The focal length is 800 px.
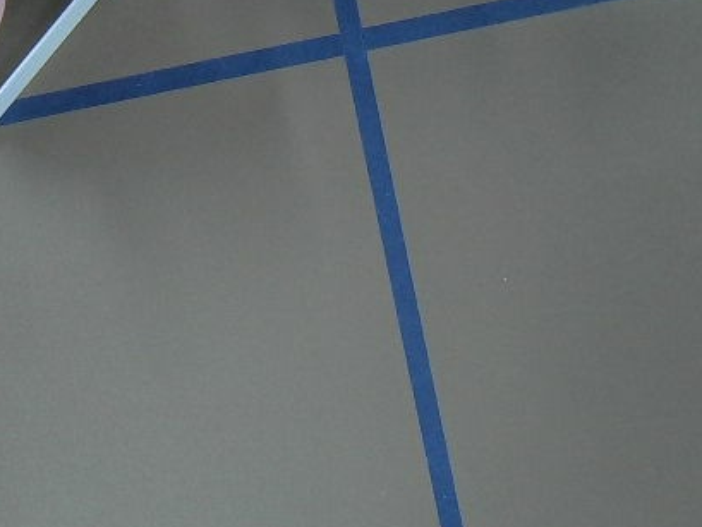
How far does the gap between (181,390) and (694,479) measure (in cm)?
23.7

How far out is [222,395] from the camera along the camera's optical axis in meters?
0.361

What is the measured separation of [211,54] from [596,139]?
0.175 meters

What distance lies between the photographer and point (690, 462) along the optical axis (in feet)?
1.170

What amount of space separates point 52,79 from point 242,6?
9.0cm

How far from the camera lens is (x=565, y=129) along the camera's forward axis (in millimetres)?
354

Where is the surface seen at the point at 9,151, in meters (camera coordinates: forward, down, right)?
(0.361, -0.049, -0.151)

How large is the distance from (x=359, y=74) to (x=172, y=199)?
0.100m

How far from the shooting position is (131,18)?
14.10 inches

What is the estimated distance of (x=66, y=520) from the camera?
364 millimetres

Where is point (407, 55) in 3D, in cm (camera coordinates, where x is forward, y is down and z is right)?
(35.6, -9.2, 2.5)

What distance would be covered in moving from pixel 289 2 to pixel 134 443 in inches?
8.23

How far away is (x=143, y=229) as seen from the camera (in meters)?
0.360

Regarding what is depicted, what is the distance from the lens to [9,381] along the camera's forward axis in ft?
1.192

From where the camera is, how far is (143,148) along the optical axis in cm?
35.9

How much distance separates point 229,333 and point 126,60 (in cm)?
12.9

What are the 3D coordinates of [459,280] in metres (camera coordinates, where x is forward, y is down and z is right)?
(0.358, 0.008, 0.049)

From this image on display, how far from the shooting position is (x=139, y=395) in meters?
0.362
